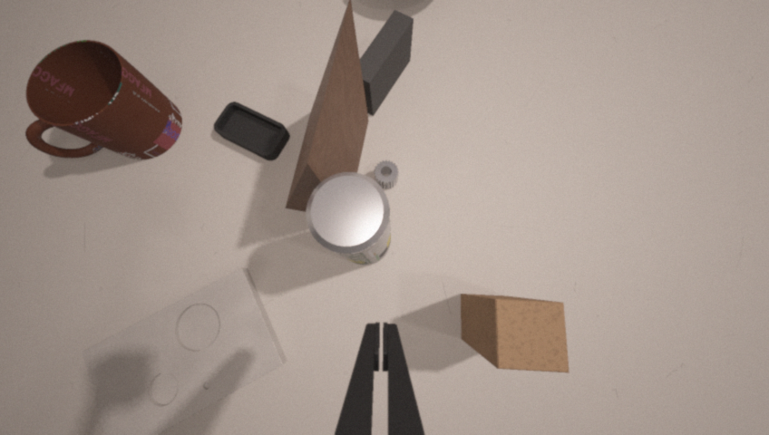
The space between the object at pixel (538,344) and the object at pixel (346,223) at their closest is 0.085 meters.
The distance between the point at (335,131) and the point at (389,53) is 0.136 meters.
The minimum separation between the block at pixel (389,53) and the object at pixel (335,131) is 0.008 meters.
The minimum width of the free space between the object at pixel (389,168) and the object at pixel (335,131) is 0.021 meters.
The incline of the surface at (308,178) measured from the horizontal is 90°.
